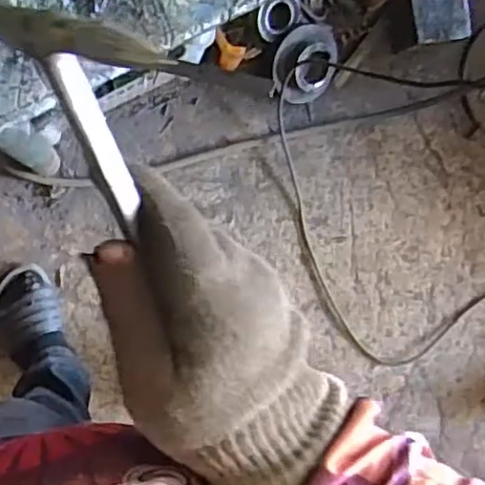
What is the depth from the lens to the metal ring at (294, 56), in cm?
121.3
